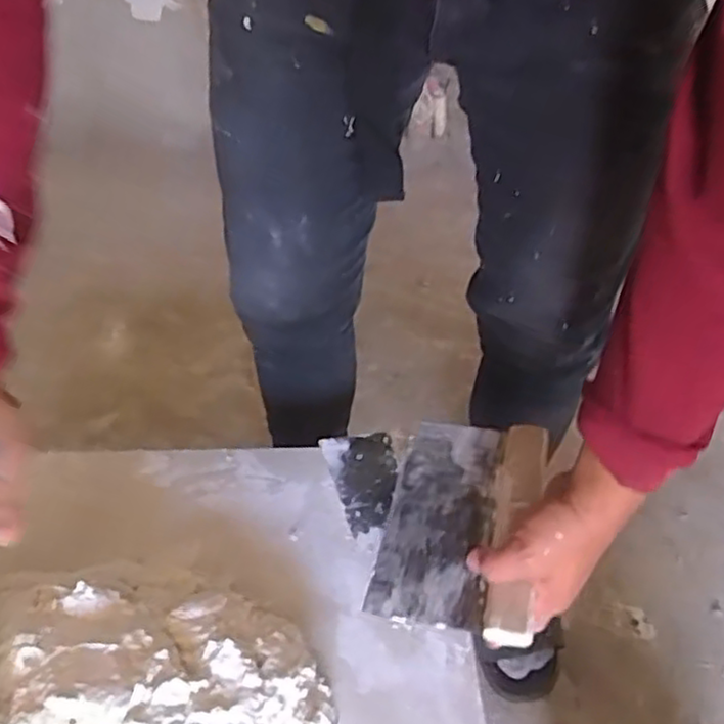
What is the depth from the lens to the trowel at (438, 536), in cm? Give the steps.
Edge pixels: (486, 429), (486, 644)
True span parallel to the image plane ≈ 16.2 cm
Apparent span = 644 - 429 = 215 px
Focal length ≈ 700 px
Depth = focal length · true span / apparent span = 700 · 16.2 / 215 = 52.7 cm
